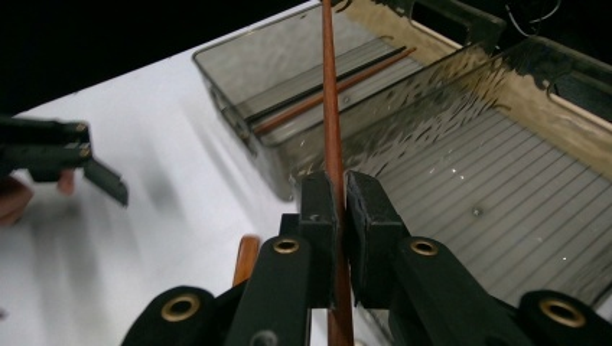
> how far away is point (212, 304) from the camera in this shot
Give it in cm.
5.6 cm.
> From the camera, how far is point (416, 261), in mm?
63 mm.
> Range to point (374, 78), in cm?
37.1 cm.
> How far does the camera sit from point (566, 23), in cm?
134.6 cm.
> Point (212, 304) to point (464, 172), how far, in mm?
278 mm.
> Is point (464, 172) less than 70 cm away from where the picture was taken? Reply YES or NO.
YES.
